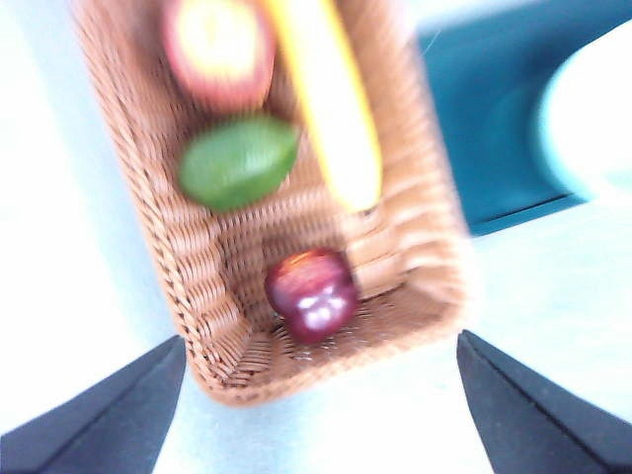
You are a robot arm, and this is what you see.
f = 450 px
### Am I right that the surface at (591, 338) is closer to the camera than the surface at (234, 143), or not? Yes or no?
No

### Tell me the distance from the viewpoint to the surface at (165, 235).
Approximately 29.4 cm

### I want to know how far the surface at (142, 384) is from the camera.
Approximately 9.7 cm

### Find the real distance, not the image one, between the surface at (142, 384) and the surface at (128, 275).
Approximately 28.2 cm

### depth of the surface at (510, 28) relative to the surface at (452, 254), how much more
Approximately 5.2 cm

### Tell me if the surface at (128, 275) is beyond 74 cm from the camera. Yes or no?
No

